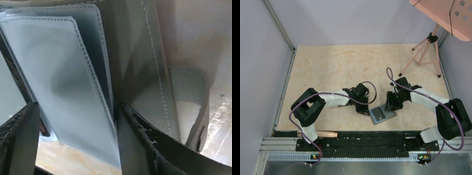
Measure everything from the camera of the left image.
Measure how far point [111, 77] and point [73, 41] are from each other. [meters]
0.027
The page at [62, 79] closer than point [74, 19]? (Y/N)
N.
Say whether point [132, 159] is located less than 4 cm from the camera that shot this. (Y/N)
N.
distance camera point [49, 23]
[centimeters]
12.7
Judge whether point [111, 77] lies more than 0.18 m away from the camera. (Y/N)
N.
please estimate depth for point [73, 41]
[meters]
0.126
